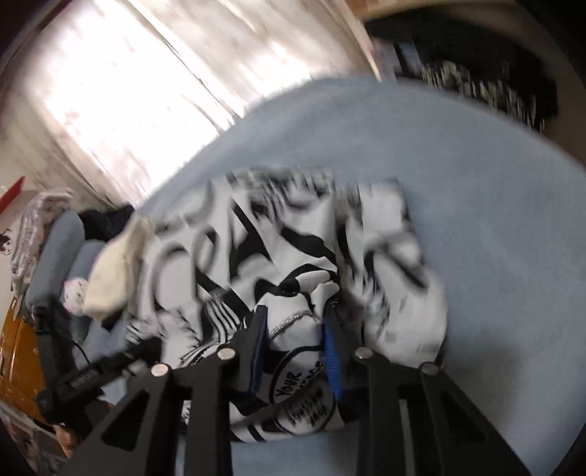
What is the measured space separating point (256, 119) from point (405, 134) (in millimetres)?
677

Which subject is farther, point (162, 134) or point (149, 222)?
point (162, 134)

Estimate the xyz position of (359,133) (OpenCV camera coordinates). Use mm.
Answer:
(116, -205, 334)

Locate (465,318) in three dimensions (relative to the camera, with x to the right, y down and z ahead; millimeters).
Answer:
(116, 44, 111)

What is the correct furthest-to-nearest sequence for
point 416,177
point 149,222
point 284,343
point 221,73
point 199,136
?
point 199,136 → point 221,73 → point 149,222 → point 416,177 → point 284,343

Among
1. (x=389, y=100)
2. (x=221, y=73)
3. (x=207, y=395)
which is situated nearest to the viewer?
(x=207, y=395)

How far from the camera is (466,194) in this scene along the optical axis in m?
0.16

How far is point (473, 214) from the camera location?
14.8cm

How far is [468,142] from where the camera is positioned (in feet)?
0.64

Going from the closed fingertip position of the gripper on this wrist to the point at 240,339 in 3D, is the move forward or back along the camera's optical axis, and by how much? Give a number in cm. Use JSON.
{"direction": "back", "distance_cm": 3.8}

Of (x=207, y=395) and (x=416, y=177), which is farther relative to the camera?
(x=416, y=177)

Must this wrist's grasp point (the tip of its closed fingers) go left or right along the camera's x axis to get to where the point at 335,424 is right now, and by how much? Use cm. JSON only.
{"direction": "right", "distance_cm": 2.8}

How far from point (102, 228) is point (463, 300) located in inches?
63.19

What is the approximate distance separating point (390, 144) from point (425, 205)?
0.483 ft

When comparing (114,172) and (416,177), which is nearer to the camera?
(416,177)

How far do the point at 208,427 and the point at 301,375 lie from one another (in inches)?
2.69

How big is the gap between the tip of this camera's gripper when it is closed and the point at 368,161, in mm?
243

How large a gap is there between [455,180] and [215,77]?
1260 millimetres

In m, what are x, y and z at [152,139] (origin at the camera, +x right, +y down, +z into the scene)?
(-0.832, -0.678, 1.028)

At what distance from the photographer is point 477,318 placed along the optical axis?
0.11 m

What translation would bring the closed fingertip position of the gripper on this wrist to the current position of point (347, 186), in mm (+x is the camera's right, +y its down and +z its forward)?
(69, -119, 137)

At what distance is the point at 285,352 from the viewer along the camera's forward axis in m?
0.10

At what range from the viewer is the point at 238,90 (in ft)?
3.16

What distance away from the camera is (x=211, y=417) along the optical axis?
0.05 metres

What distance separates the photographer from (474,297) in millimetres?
115

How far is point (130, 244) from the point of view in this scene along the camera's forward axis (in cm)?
48.4

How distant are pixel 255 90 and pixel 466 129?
1143 mm
